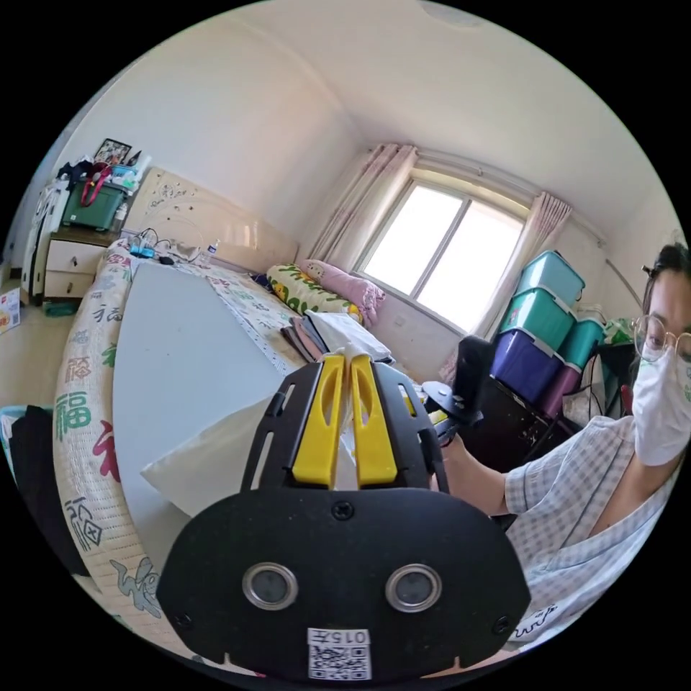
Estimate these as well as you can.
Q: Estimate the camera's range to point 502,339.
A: 1194mm
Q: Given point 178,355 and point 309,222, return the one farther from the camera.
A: point 309,222
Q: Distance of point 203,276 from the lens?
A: 1068mm
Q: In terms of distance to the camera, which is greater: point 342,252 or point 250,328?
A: point 342,252
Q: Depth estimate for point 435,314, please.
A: 1794mm
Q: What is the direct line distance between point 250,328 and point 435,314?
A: 1612mm
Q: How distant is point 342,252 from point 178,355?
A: 1993mm
